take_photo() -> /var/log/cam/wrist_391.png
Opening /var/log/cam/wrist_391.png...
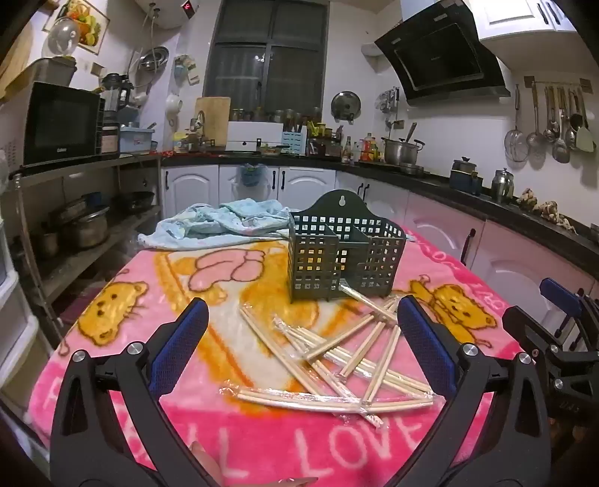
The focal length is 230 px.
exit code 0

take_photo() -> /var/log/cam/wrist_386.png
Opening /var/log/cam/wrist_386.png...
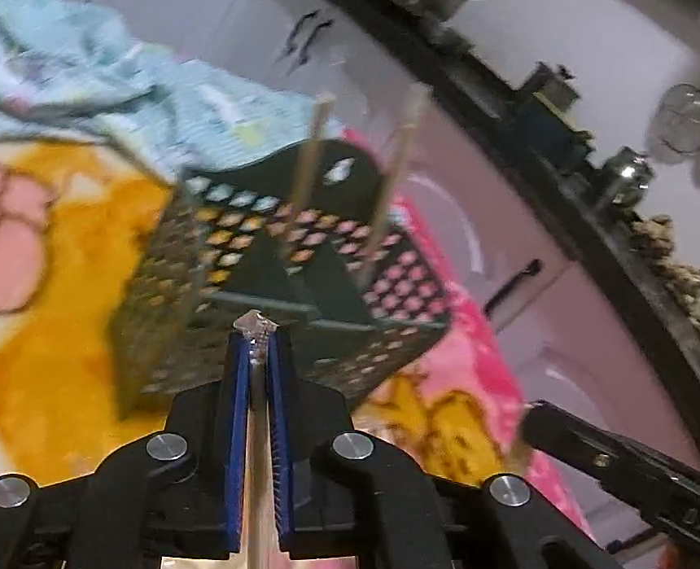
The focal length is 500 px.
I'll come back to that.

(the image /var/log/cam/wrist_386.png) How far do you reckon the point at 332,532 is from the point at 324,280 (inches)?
The distance is about 9.5 inches.
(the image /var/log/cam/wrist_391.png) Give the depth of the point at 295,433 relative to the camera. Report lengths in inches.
Estimated at 5.8 inches.
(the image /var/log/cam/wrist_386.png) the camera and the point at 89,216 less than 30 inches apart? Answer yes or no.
yes
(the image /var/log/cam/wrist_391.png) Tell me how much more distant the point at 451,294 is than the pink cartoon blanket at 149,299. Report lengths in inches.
Looks like 3.1 inches.
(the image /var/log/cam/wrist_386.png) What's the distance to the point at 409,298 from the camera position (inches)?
I'd estimate 13.2 inches.
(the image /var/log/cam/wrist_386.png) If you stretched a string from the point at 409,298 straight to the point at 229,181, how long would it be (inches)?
Roughly 5.8 inches.
